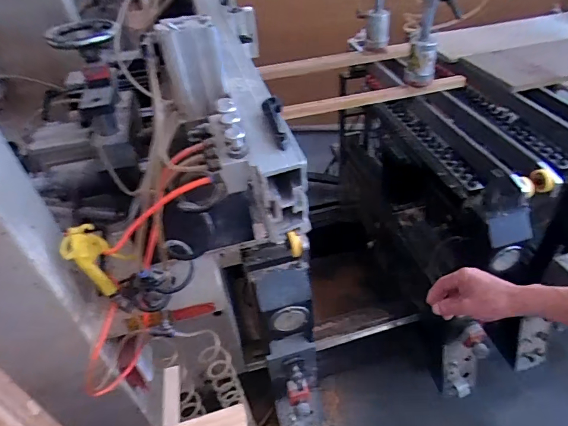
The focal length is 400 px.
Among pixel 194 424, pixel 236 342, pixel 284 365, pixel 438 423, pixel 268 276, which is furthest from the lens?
pixel 438 423

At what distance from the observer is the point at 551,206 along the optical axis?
3.522 ft

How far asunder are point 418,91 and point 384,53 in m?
0.316

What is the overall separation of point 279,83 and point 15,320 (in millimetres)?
964

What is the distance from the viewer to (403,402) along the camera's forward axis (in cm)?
145.1

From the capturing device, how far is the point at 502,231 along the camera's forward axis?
87.7 centimetres

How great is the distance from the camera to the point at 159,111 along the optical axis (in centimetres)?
56.1

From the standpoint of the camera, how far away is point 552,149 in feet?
3.530

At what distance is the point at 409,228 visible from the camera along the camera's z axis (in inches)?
52.58

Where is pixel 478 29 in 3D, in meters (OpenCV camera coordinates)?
(0.735, -0.695, 1.458)

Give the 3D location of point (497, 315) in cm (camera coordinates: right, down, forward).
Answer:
(30.2, 14.6, 54.4)

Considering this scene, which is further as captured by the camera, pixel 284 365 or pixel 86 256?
pixel 284 365

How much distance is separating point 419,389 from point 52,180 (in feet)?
4.468

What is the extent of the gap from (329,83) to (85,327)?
3.564 feet

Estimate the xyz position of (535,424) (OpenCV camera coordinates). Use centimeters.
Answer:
(92.3, 77.7, 140.4)

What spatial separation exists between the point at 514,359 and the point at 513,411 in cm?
23.7

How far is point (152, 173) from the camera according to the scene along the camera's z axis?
0.571 metres

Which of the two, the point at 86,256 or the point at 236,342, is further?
the point at 236,342

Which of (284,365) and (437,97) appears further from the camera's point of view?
(437,97)

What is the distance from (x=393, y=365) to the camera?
142.3cm

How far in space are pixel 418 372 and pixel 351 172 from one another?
87.2 centimetres

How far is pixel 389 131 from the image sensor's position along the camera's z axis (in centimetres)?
130.4

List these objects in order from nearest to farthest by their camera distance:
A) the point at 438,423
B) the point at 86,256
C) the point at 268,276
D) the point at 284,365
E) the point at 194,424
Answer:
the point at 194,424
the point at 86,256
the point at 268,276
the point at 284,365
the point at 438,423
